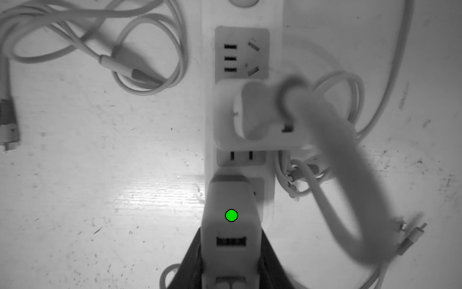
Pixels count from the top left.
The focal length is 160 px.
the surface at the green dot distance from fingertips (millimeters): 31
